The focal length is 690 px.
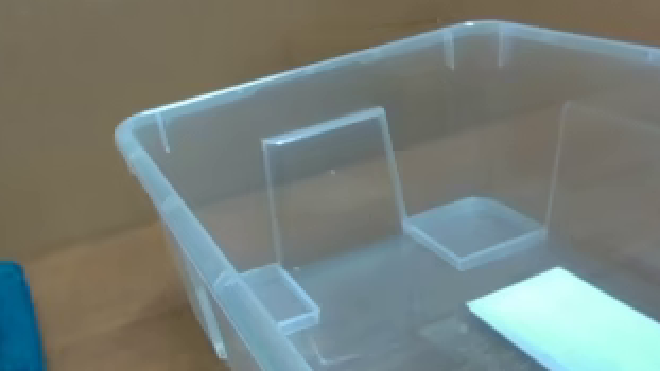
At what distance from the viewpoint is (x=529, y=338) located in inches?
15.23

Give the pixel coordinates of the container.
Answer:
(255, 293)

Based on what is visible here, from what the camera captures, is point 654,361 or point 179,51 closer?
point 654,361

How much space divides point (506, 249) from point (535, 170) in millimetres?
55

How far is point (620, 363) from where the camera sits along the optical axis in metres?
0.36

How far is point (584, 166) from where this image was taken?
0.43 metres

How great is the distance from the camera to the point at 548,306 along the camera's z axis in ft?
1.35

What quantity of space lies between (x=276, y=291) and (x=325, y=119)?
122mm

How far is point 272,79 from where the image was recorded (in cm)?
46.2

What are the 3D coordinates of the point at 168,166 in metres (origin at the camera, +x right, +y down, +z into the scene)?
(-0.105, -0.012, 0.440)

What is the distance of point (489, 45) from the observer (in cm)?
48.2

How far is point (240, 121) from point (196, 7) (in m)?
0.16

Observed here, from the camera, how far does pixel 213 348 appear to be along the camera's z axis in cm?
41.7

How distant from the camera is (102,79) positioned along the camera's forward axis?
559 mm

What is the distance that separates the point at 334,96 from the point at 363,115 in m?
0.03

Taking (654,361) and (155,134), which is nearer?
(654,361)

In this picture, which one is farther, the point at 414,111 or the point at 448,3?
the point at 448,3

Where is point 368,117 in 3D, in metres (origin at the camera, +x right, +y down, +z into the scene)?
(0.024, -0.046, 0.493)
